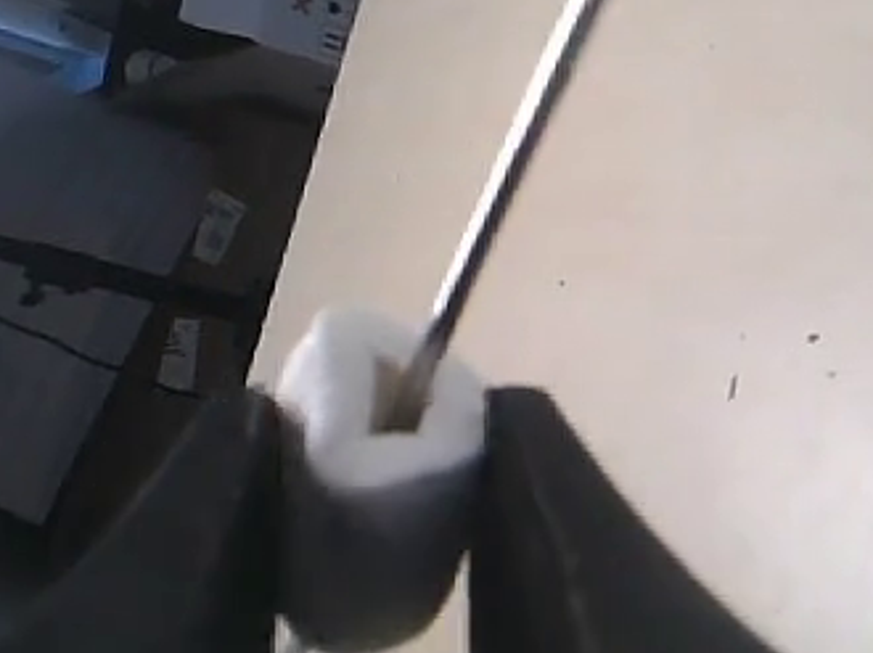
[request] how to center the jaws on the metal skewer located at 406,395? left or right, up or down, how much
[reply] right 2mm and up 11mm
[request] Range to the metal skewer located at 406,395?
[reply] 114mm
